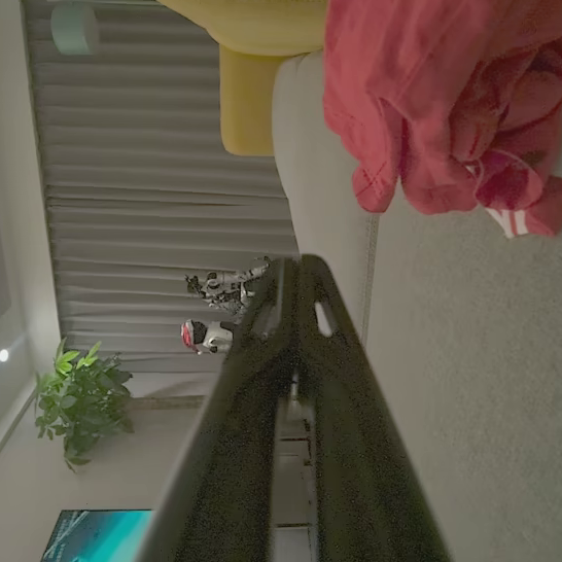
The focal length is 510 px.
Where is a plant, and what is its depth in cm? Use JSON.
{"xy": [82, 398], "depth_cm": 354.0}
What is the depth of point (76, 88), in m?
3.739
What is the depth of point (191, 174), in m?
3.990
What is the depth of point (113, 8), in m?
3.582
